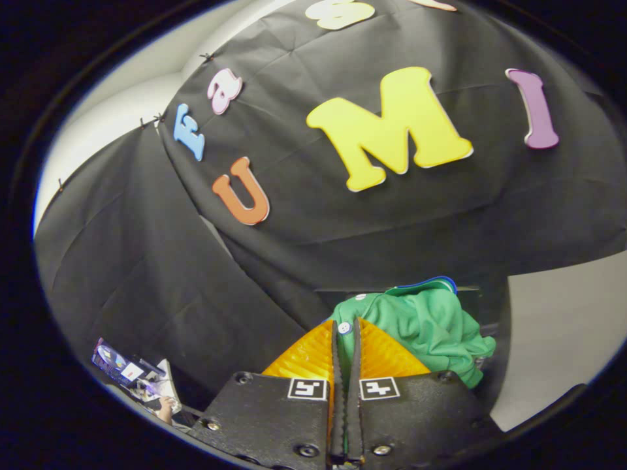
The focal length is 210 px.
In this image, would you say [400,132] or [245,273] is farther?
[245,273]

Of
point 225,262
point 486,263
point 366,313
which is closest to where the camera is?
point 366,313

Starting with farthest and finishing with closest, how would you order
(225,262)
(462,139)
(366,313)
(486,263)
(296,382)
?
(225,262) → (486,263) → (462,139) → (366,313) → (296,382)

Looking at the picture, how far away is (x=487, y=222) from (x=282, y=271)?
87.7cm

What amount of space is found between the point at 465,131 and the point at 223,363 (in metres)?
1.695

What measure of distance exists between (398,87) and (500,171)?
1.196 feet

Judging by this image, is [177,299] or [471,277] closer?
[471,277]

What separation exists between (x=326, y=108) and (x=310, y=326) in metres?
1.321

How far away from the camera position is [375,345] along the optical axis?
0.318ft

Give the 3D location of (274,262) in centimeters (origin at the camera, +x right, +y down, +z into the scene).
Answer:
(-18.3, 14.5, 96.0)

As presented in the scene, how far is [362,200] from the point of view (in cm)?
61.5

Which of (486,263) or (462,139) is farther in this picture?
(486,263)

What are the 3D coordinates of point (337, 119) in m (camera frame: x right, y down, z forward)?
(0.050, -0.361, 0.486)

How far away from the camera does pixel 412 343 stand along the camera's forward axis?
0.112 metres

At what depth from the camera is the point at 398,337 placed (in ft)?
0.384

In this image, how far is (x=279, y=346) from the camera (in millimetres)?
1204

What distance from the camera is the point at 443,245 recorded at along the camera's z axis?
56.9 centimetres

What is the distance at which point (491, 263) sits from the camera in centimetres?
50.4

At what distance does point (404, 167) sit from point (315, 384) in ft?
1.815

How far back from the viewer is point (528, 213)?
0.357 metres

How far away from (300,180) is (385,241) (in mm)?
364

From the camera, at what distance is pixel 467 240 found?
1.698ft

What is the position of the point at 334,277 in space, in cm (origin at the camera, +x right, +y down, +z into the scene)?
(8.7, 20.5, 87.6)
